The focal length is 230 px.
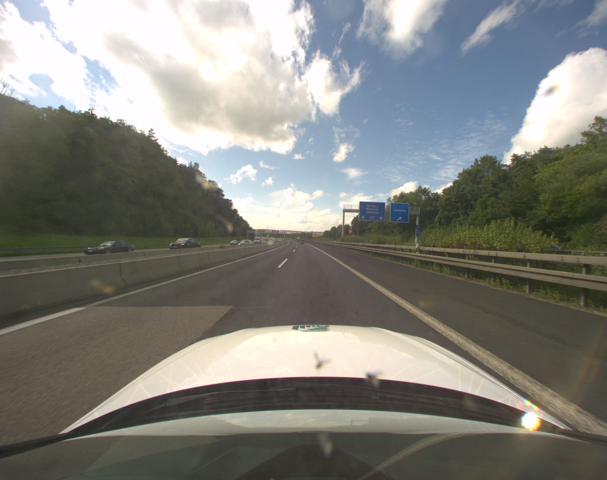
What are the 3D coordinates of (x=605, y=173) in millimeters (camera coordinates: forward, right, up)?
(20765, 27232, 5891)

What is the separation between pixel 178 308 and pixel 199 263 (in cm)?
860

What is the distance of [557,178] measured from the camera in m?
25.0

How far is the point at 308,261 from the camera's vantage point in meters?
16.1

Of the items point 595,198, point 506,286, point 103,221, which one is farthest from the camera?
point 103,221

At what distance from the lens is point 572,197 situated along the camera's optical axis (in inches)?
812

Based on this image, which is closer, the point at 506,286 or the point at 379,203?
the point at 506,286

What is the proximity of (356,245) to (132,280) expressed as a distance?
26.3 m

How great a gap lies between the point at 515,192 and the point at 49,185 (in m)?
70.7

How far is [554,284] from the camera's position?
6.56 metres

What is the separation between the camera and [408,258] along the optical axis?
51.1 feet

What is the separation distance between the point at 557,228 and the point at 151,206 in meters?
83.0

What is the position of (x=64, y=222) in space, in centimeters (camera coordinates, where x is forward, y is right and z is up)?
(4094, -4389, 296)

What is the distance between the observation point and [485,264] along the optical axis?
26.8ft

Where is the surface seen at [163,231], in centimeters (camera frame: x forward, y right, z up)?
(6886, -4363, 209)

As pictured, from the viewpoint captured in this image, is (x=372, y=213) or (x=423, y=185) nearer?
(x=372, y=213)

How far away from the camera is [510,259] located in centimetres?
801

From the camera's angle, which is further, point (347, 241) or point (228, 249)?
point (347, 241)

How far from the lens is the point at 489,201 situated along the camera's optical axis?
31.6 meters

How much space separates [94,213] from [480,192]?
69.9 m

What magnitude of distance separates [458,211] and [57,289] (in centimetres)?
4709

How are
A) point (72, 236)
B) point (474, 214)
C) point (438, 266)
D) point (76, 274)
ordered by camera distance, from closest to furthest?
point (76, 274)
point (438, 266)
point (474, 214)
point (72, 236)

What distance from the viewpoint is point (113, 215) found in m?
52.2
